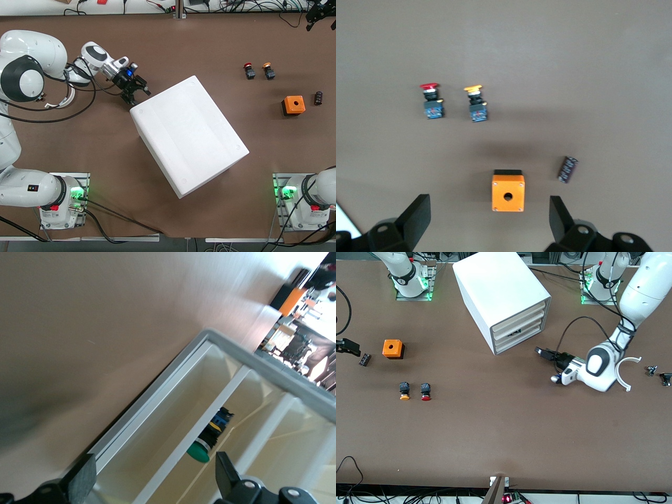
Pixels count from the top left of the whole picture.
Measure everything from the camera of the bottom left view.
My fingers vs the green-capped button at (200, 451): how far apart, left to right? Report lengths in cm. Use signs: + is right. 5
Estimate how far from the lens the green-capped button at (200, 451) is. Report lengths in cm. 27
